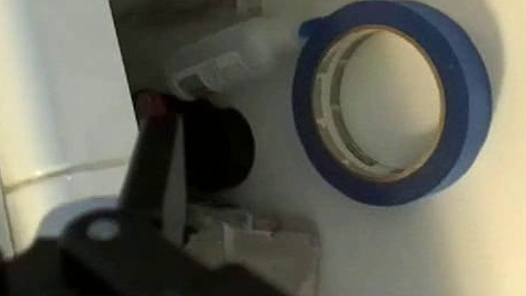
Operator: answer left or right: which way must the blue tape roll move to be horizontally centred in the image?
Robot: left
Operator: Looking at the gripper camera image, is the blue tape roll wider than 5.5 centimetres?
Robot: yes
